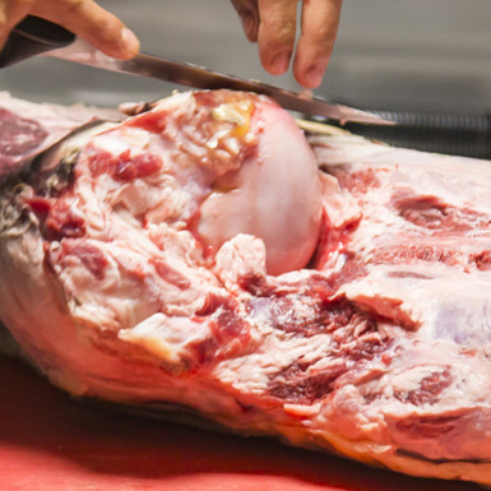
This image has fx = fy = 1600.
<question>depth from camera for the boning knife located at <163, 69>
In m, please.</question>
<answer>0.851</answer>
